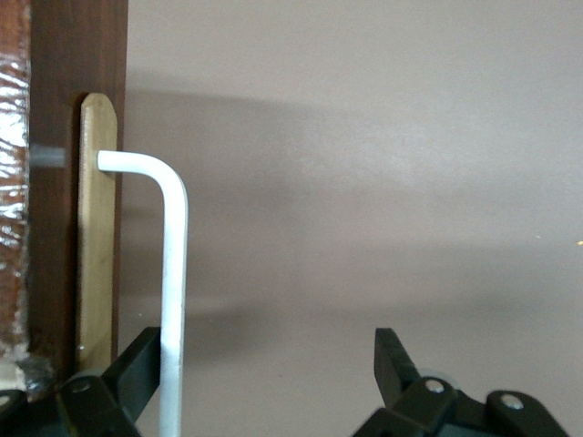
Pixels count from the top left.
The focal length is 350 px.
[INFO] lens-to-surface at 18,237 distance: 0.10 meters
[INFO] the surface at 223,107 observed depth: 0.28 meters
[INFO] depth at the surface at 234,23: 0.28 meters
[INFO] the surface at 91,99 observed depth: 0.13 meters
